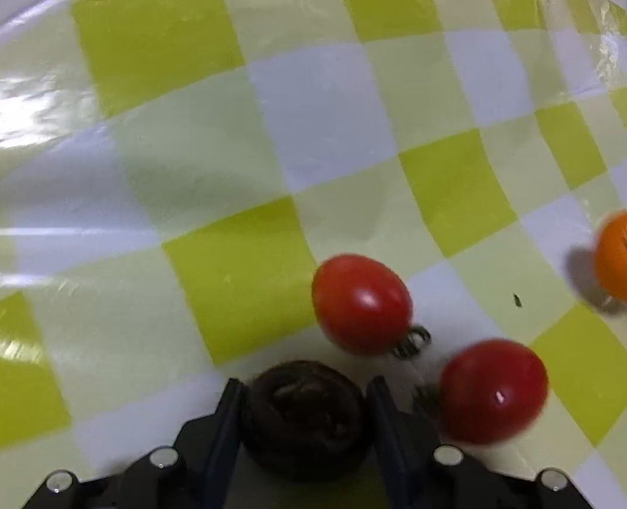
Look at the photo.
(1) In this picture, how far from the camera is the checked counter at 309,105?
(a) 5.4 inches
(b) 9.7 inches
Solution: a
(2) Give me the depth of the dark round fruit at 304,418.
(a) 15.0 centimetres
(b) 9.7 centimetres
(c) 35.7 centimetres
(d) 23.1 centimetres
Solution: b
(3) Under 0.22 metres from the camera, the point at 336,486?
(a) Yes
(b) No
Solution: a
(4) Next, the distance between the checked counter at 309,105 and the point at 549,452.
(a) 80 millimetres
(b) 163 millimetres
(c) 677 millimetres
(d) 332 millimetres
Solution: b
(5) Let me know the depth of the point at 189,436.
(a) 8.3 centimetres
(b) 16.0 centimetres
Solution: a
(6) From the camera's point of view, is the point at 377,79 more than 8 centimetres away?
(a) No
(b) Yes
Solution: b
